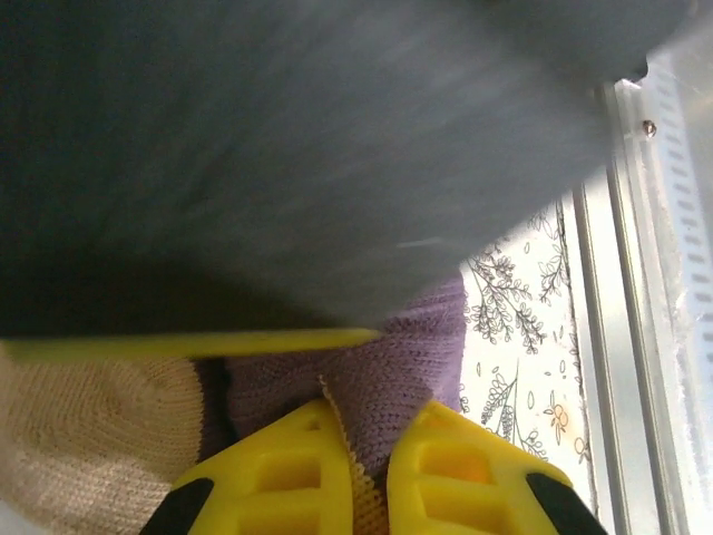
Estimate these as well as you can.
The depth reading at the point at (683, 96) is 285 mm.
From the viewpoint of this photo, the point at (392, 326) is 79 mm away.
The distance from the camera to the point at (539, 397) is 165 mm.
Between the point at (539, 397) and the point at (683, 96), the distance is 250 mm.
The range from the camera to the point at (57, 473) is 83 mm.
